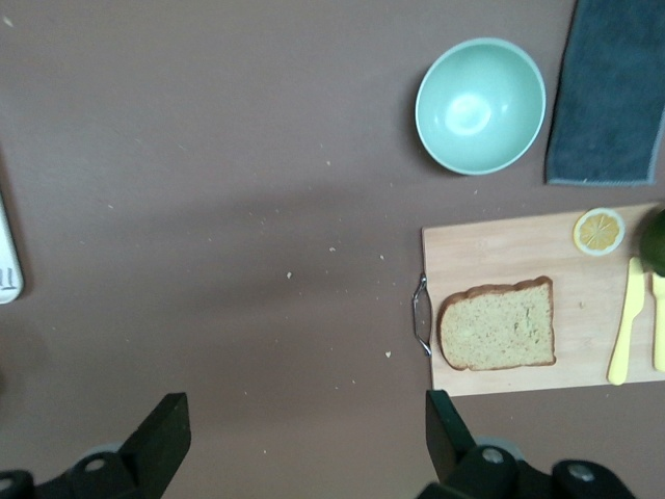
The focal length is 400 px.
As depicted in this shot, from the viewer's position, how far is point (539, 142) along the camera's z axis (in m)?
0.47

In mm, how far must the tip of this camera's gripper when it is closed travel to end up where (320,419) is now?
450

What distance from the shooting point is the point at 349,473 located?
0.60 metres

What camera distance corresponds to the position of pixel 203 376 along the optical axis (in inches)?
22.36

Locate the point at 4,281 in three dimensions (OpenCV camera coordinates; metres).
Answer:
(-0.449, 0.041, 0.542)

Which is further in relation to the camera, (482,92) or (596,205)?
(596,205)

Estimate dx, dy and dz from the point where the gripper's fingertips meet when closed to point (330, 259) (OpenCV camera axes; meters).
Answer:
(0.006, -0.049, 0.352)

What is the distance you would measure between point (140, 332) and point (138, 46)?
365 millimetres

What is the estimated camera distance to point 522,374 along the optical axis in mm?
532

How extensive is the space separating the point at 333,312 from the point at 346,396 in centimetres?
12.8

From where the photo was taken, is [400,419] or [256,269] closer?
[256,269]

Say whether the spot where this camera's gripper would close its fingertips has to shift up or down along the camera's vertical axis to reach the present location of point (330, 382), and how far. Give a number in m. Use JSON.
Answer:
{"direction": "down", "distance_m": 0.123}

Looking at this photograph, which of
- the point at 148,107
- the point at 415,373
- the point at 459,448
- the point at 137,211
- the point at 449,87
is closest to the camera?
the point at 459,448

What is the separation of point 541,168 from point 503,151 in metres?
0.07

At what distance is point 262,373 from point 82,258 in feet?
0.94

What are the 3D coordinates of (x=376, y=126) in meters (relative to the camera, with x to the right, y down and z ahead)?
(0.049, -0.147, 0.473)

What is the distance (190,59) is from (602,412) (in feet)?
2.29

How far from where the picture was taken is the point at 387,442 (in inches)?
22.80

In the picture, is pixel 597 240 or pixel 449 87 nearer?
pixel 449 87

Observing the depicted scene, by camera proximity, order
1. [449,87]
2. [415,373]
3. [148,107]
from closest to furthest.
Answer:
[449,87]
[148,107]
[415,373]

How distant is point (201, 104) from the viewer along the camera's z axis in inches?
18.77

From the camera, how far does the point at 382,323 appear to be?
1.754ft

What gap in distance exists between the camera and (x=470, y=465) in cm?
10.1

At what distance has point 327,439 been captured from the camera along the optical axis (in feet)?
1.91

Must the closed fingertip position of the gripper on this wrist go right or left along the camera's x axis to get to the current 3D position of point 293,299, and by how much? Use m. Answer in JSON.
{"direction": "left", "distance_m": 0.044}

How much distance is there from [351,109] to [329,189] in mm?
97

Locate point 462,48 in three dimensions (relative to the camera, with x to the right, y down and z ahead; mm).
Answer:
(131, -208, 409)
